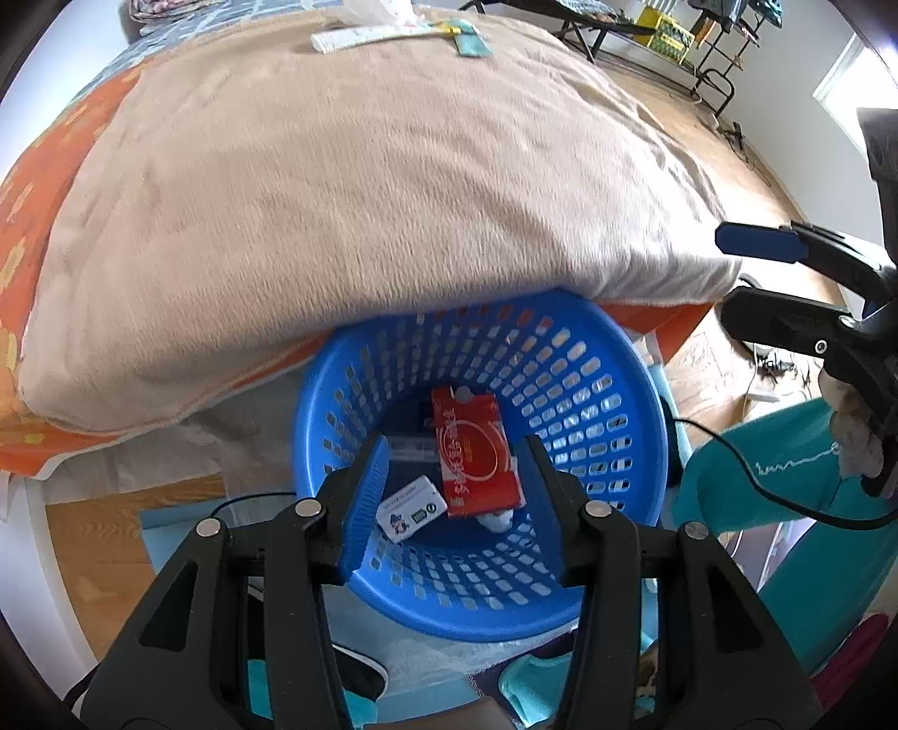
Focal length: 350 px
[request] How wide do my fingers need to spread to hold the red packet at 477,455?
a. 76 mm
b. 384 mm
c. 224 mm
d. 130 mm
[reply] a.
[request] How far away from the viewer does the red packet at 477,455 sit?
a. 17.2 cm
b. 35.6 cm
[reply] b.
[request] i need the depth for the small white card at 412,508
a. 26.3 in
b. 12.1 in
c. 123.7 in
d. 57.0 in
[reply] b.
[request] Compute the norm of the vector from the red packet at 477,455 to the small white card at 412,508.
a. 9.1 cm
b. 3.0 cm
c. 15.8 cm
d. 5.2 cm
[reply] a.
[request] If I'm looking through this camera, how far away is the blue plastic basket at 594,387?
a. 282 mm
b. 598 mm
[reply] a.
